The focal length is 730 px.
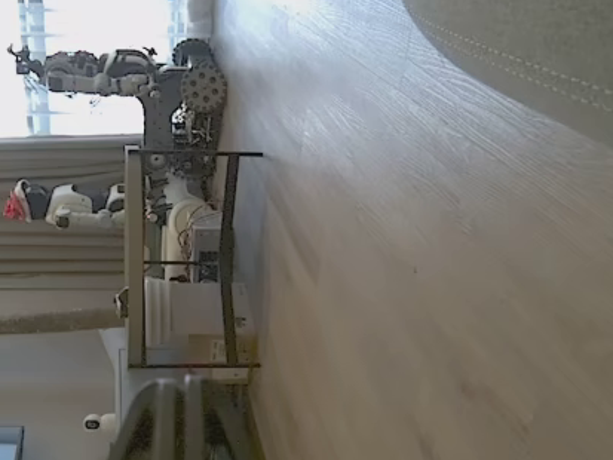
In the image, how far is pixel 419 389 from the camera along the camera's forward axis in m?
1.206

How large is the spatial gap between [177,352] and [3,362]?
44.52 inches

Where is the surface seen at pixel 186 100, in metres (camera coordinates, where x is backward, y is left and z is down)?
(-3.237, 0.535, -0.569)

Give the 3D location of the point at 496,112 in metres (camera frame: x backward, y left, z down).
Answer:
(-0.981, -0.228, -0.144)

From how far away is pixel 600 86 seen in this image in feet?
1.072

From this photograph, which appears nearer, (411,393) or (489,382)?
(489,382)

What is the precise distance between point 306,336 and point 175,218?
4.811 ft

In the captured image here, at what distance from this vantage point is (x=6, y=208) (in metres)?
3.393

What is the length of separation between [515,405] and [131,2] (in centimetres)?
320.5

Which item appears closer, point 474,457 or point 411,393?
point 474,457

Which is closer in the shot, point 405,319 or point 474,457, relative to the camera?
point 474,457

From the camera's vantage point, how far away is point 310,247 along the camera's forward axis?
1855mm

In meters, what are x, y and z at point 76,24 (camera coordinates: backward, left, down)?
(-3.590, 1.145, -1.024)

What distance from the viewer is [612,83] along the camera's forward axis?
31.9 cm

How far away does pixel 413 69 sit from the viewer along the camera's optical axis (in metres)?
1.231

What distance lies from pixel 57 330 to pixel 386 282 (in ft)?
6.780

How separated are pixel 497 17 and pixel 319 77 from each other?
139.9 centimetres

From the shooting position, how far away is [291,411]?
2.069 meters

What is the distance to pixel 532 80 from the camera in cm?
37.0

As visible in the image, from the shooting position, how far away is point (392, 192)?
1324 millimetres

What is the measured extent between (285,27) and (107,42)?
1.689 meters
